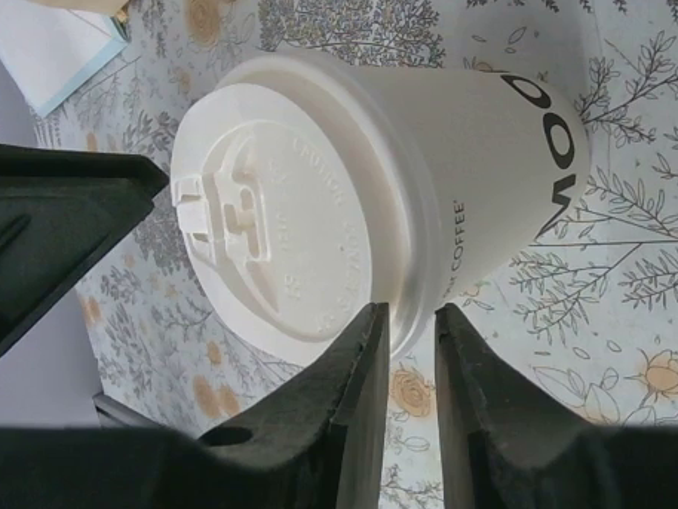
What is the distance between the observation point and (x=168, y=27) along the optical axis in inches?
16.83

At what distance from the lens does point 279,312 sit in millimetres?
182

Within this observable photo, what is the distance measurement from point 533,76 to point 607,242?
68 millimetres

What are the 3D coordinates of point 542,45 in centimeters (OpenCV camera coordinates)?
(7.5, -7.7, 22.6)

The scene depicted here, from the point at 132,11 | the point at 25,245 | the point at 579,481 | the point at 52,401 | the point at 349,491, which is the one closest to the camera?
the point at 579,481

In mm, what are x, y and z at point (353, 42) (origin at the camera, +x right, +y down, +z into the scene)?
(8, -100, 301)

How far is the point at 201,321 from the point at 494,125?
1.231ft

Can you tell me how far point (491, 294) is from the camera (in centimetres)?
27.8

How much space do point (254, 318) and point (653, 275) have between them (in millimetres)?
139

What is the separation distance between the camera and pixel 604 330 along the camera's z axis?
239 mm

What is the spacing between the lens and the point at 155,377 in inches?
24.46

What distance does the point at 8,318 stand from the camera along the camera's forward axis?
0.22 meters

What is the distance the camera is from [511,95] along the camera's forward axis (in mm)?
198

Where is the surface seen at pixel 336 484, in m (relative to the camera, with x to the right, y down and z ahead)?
(0.000, 0.026, 0.075)

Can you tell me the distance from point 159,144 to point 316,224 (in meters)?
0.35

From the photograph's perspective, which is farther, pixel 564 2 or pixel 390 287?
pixel 564 2

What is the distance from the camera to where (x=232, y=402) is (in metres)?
0.51

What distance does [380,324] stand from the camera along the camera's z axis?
136mm

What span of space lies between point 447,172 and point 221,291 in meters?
0.08

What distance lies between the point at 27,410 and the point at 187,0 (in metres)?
0.54

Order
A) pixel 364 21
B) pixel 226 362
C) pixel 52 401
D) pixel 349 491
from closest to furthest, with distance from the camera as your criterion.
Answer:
pixel 349 491
pixel 364 21
pixel 226 362
pixel 52 401

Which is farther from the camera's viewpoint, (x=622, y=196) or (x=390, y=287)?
(x=622, y=196)
